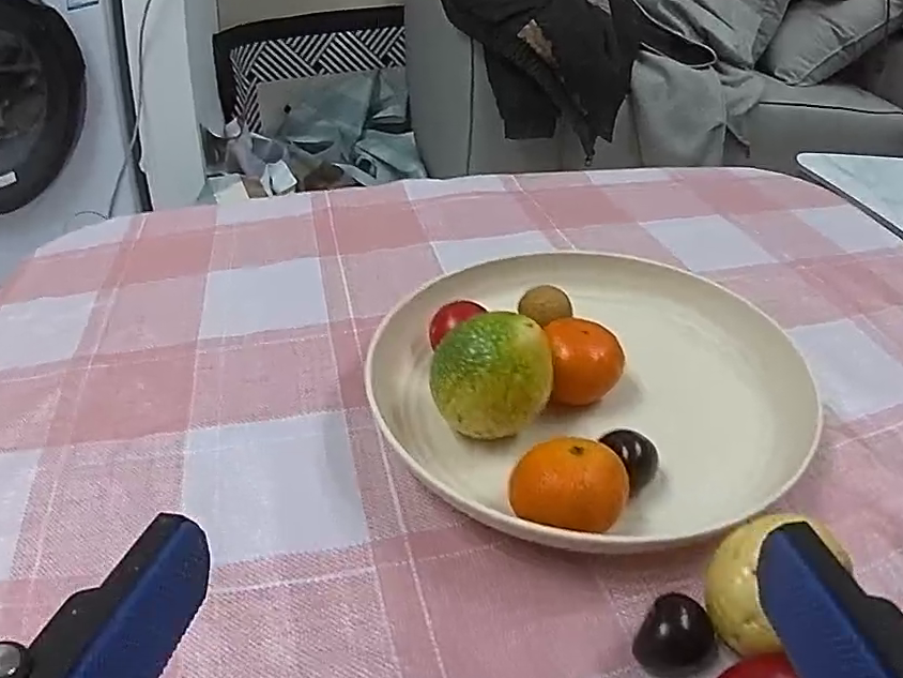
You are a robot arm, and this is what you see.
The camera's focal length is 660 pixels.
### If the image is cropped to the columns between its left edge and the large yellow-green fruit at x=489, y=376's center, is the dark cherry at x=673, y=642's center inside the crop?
no

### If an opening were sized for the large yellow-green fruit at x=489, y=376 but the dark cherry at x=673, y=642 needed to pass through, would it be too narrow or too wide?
too wide

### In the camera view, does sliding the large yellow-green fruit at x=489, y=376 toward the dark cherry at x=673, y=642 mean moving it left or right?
right

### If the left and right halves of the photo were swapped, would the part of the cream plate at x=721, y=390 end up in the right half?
no

